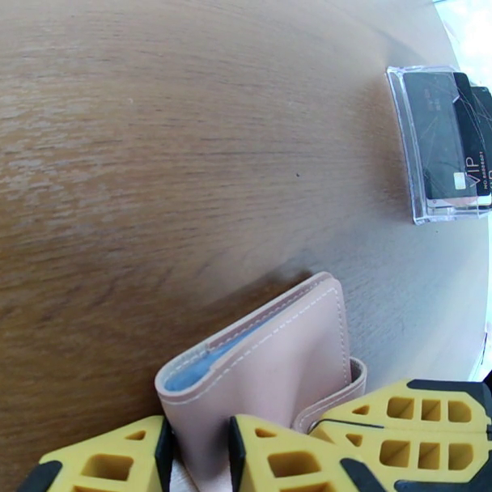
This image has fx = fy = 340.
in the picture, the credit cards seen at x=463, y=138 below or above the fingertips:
Above
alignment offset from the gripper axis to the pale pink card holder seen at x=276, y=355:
18 millimetres right, then 14 millimetres up
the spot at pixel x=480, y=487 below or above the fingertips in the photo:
Below
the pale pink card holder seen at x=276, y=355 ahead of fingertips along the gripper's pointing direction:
14 millimetres
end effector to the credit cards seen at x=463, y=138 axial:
109 millimetres
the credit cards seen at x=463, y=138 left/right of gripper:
Right
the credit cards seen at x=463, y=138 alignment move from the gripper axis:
156 millimetres right, then 78 millimetres up
